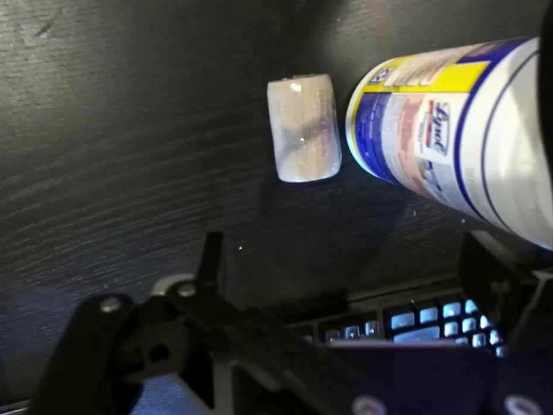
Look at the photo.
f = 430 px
**Question:** is there a dark table here
Reply YES or NO.
**Answer:** YES

**Question:** Give the pixel coordinates of the canister.
**Answer:** (426, 122)

**Question:** Estimate how far from the lens the spot at pixel (18, 199) is. Tell me briefly.
**Answer:** 32.7 cm, roughly.

**Question:** what depth is the spot at pixel (189, 226) at
Answer in a sentence.
**Answer:** It's 36.2 cm away.

